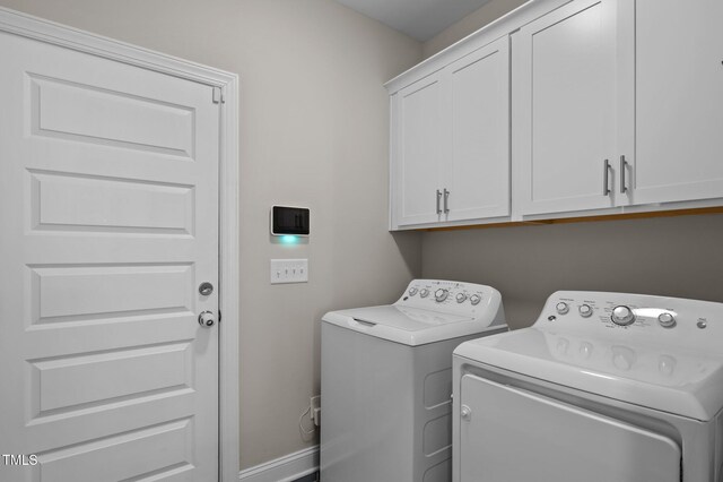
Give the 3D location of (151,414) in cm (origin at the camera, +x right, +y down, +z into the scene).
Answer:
(-89, 74, 160)

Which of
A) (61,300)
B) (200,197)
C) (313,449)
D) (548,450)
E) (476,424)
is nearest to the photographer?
(548,450)

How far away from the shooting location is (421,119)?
2154 mm

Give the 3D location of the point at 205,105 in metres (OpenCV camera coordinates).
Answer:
(-0.72, -0.62, 1.73)

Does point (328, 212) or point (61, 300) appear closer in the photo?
point (61, 300)

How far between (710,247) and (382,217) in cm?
152

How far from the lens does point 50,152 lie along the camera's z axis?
4.59 feet

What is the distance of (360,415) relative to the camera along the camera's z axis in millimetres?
1644

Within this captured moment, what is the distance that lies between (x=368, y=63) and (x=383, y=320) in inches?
61.8

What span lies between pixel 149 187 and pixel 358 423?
4.48 ft

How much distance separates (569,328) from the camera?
1434 millimetres

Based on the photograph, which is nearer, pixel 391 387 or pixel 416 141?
pixel 391 387

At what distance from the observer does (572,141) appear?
4.89 ft

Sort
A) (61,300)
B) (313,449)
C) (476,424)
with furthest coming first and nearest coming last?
(313,449) → (61,300) → (476,424)

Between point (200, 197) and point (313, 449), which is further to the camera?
point (313, 449)

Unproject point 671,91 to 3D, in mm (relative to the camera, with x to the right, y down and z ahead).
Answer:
(1023, -494, 1239)

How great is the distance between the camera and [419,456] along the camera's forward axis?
1.40 metres

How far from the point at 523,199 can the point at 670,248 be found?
1.90ft

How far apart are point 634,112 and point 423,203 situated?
105 centimetres

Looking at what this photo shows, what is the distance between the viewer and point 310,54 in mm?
2066

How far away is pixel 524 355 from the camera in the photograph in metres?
1.12

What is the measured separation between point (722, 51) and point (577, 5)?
21.1 inches

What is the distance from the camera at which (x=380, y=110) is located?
2.35 metres
